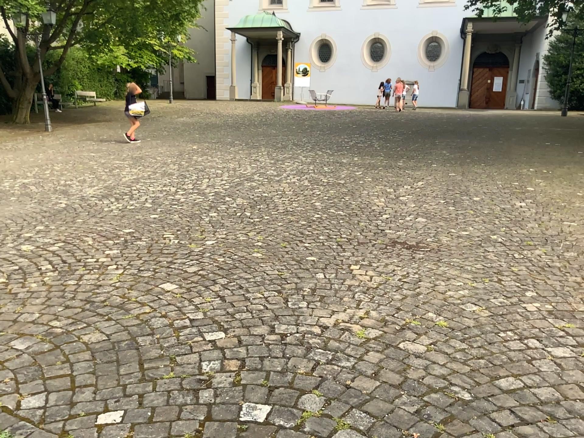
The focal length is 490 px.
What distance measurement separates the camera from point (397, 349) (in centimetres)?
223

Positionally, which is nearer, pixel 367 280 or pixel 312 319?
pixel 312 319

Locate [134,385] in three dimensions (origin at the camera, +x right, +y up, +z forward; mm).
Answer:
(-584, -636, 1858)

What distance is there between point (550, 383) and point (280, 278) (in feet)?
5.51

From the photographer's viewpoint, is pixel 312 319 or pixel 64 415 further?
pixel 312 319

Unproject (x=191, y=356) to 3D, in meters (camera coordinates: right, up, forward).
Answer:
(-0.41, -0.59, 2.10)

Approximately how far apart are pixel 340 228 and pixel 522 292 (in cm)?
187

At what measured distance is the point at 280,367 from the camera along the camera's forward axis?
2023 mm

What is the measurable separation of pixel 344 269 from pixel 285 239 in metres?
0.88

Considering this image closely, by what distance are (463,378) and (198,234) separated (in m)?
2.77

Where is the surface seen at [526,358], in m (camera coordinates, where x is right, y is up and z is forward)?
(1.07, -0.62, 2.16)

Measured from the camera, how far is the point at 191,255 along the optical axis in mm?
3660

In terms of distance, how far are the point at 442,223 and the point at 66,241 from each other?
11.4 ft

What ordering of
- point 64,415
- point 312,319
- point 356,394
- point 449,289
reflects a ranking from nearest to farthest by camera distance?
1. point 64,415
2. point 356,394
3. point 312,319
4. point 449,289

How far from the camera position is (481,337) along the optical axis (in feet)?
7.73

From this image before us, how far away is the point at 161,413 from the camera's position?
168 cm

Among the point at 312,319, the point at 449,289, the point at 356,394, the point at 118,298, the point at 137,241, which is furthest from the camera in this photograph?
the point at 137,241

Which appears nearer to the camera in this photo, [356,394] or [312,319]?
[356,394]

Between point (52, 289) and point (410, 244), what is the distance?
2751mm

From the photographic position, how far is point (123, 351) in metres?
2.13

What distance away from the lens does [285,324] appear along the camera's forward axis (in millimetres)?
2461

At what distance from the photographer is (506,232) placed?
456 cm

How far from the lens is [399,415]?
1704 millimetres
